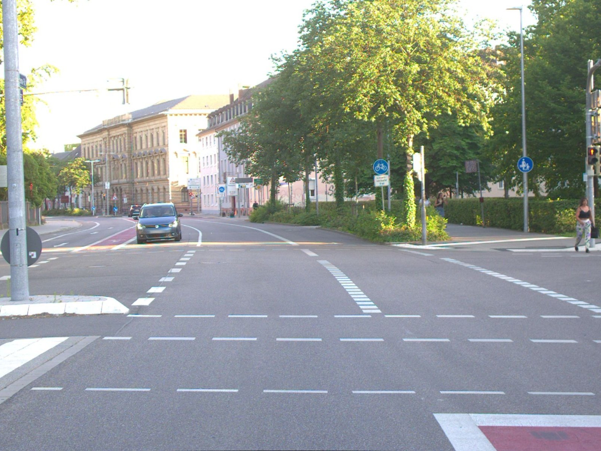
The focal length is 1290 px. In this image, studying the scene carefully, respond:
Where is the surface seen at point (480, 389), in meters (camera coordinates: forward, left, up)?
(10.59, -1.48, -1.34)

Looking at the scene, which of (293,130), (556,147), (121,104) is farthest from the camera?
(293,130)

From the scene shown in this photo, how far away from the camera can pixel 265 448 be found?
7.95 m

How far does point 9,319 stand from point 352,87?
35.3m

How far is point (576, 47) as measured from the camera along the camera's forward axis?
49633mm

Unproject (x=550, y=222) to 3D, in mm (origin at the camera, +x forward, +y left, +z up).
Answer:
(49351, -9548, 115)

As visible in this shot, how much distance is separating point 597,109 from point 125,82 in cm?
1697

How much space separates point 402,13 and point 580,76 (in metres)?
7.72

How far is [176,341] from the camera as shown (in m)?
14.0

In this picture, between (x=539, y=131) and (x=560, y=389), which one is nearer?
(x=560, y=389)

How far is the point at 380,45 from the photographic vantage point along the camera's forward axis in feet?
146

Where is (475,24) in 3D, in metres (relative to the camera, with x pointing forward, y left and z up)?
(46.39, -6.30, 7.17)

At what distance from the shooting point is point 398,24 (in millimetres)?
43016

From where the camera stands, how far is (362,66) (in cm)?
4398

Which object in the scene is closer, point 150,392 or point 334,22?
point 150,392

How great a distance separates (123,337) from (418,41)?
3187cm

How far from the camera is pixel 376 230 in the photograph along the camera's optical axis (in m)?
52.9

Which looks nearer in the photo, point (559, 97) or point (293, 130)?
point (559, 97)

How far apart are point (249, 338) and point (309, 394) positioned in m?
4.34

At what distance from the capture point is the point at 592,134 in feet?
155

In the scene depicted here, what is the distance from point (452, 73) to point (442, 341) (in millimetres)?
30089

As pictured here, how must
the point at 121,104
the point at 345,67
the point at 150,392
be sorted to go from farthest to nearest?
the point at 345,67
the point at 121,104
the point at 150,392

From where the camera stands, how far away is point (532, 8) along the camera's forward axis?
1938 inches
